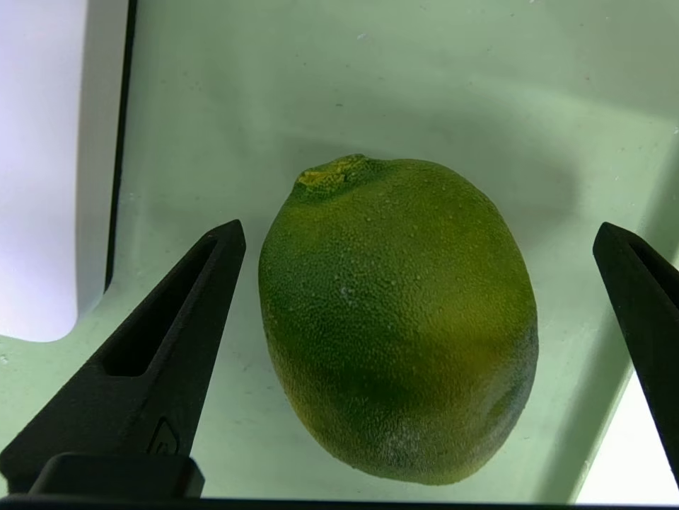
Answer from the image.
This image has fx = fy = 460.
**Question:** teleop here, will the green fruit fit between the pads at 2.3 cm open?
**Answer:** no

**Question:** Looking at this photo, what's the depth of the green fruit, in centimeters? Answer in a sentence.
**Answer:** The estimated depth of the green fruit from the camera is 8.1 cm.

